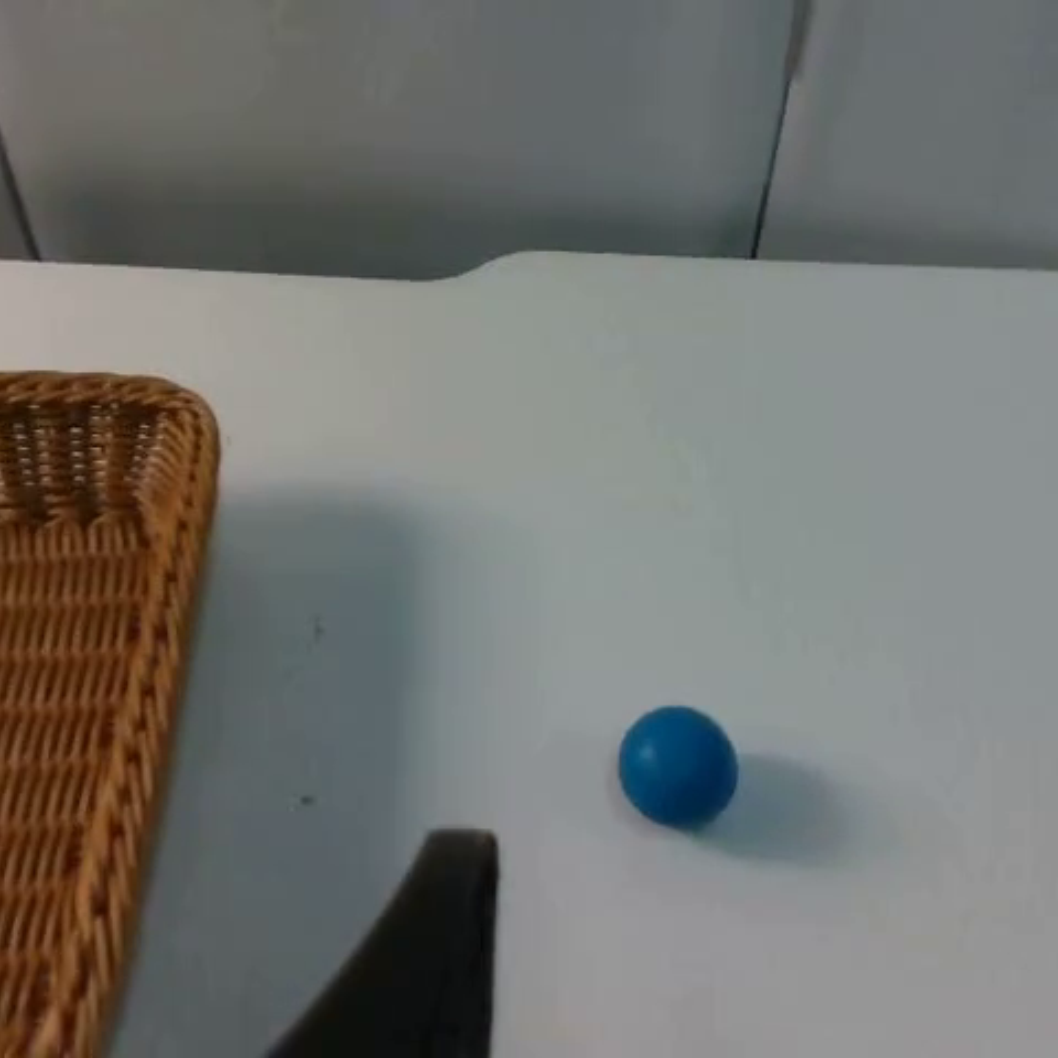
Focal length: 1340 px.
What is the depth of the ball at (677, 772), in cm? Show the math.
Real size ≈ 4.3 cm
Edges: (677, 706), (677, 829)
Apparent size = 829 - 706 = 123 px
Distance = focal length * real size / apparent size = 1340 * 4.3 / 123 = 46.8 cm
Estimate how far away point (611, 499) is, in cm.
60.0
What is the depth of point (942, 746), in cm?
51.8
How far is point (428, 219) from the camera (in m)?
0.755
